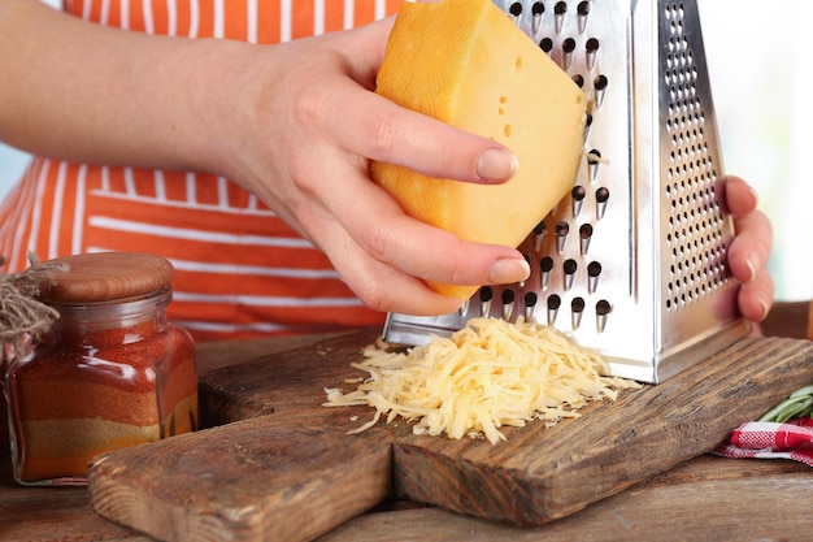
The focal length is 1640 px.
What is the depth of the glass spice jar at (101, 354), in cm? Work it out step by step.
Opposite edges: (83, 254), (83, 483)
Physical size ≈ 7.5 cm
Size in pixels = 483 − 254 = 229 px
Depth = focal length × physical size / size in pixels = 1640 × 7.5 / 229 = 53.7 cm
